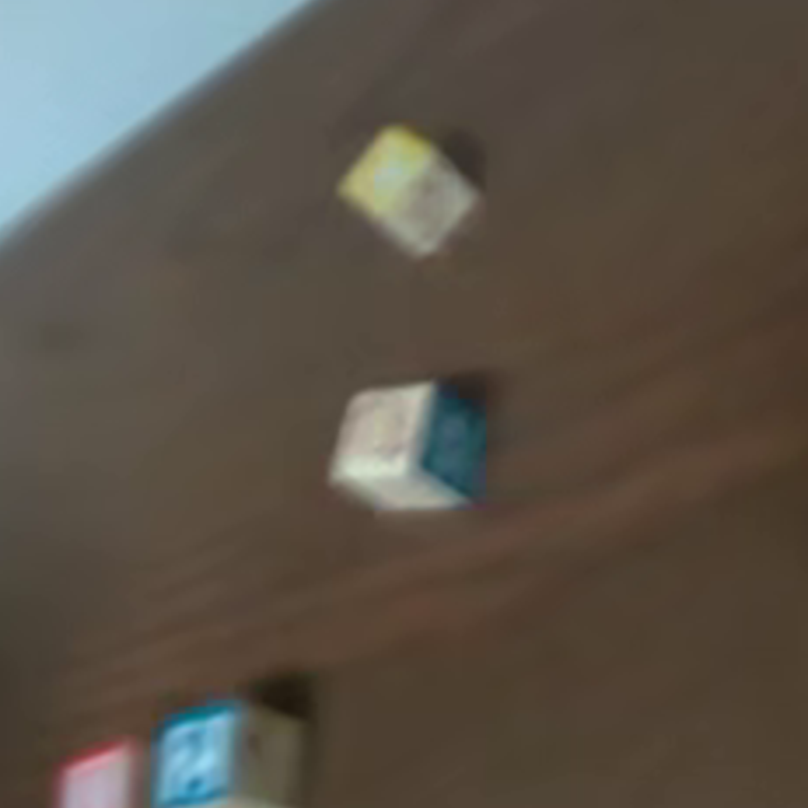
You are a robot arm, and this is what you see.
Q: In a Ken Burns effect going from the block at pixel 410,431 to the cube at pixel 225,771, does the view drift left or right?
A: left
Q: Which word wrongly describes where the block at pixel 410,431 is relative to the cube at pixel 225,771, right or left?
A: left
